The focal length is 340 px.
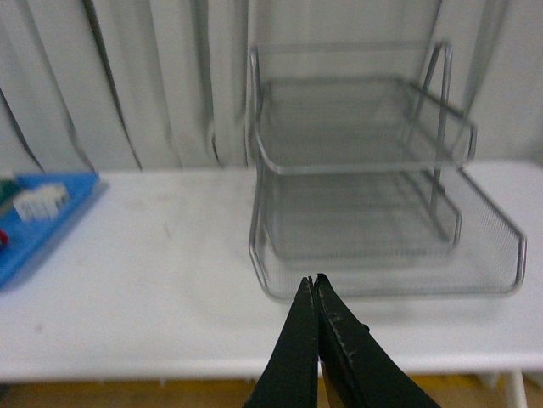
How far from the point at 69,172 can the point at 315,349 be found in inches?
32.52

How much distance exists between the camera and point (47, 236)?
544 mm

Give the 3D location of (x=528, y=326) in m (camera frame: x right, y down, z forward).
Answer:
(0.297, 0.137, 0.388)

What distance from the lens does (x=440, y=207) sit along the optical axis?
50.0cm

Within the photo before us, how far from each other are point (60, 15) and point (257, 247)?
54.5cm

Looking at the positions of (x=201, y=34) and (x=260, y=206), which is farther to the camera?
(x=201, y=34)

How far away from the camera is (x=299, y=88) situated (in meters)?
0.677

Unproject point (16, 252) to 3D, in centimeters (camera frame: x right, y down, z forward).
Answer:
(-40.3, 7.0, 52.7)

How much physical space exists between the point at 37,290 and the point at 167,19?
0.464m

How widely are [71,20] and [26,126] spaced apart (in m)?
0.249

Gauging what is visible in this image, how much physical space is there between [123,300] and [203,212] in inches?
8.34

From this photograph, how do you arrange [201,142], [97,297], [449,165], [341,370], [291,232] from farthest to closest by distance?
1. [201,142]
2. [291,232]
3. [97,297]
4. [449,165]
5. [341,370]

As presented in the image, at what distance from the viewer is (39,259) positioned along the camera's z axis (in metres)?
0.514

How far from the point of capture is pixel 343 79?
0.664 m

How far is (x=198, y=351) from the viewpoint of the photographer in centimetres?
37.8

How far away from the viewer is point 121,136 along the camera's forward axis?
2.281ft

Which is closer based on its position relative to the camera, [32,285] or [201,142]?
[32,285]

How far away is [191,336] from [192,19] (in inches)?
19.66

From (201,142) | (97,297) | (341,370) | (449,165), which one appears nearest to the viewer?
(341,370)

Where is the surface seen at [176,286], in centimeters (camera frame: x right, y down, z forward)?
(-13.1, 10.7, 46.0)

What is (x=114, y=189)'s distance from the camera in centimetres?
68.8

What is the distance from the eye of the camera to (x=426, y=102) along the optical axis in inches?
21.75

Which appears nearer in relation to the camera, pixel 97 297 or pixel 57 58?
pixel 97 297
